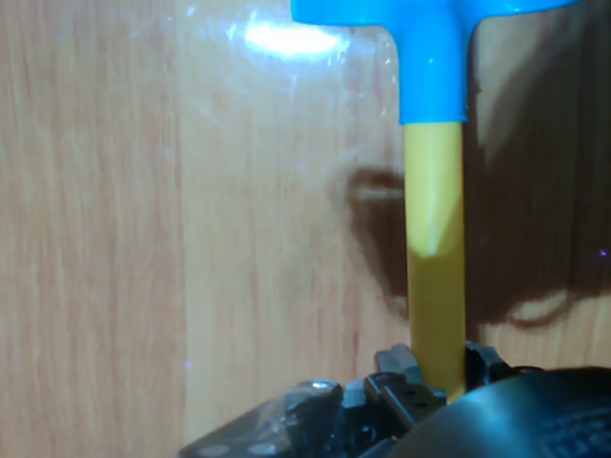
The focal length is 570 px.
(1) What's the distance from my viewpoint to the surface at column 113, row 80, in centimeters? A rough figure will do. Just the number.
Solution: 24
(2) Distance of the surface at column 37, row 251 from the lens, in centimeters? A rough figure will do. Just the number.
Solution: 28
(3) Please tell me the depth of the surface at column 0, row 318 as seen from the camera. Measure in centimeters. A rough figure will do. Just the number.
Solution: 30
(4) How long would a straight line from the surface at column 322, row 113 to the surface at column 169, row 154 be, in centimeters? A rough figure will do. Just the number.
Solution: 7
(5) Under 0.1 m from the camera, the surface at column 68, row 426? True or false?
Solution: false
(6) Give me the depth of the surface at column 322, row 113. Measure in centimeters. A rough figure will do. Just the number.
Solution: 24
